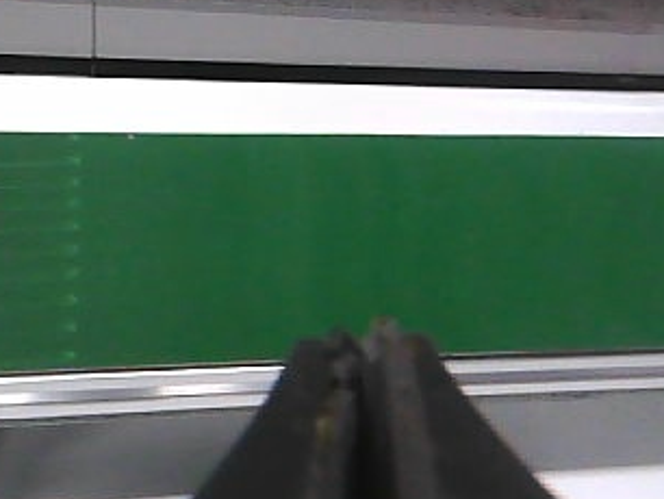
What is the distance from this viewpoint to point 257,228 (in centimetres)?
45.6

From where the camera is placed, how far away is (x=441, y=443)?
9.2 cm

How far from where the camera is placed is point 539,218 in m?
0.484

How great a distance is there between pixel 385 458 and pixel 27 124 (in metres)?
0.549

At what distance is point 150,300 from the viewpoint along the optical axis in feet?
1.364

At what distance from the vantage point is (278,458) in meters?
0.090

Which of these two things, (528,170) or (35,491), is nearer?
(35,491)

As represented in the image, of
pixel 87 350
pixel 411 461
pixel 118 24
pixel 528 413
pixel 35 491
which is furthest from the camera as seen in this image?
pixel 118 24

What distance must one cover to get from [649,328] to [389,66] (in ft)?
1.042

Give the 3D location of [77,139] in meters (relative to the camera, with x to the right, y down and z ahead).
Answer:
(-0.117, -0.050, 0.488)

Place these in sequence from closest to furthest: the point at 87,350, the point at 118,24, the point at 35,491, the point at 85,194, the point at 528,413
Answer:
the point at 87,350, the point at 35,491, the point at 85,194, the point at 528,413, the point at 118,24

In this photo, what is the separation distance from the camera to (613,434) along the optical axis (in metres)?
0.488

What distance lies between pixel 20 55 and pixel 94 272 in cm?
28.2

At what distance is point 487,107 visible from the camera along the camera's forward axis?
68.8cm

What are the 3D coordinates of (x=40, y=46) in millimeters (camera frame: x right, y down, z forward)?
(-179, -125, 651)

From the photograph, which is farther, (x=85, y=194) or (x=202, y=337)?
(x=85, y=194)

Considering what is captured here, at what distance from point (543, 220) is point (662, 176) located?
8.0 cm

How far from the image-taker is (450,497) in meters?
0.082

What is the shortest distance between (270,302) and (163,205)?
0.073 meters

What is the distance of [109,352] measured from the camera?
0.393m

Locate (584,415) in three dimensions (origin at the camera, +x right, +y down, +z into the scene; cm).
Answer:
(11.6, 7.6, 49.5)

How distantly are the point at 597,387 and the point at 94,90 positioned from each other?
363 millimetres

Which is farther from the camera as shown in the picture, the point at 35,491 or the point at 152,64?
the point at 152,64
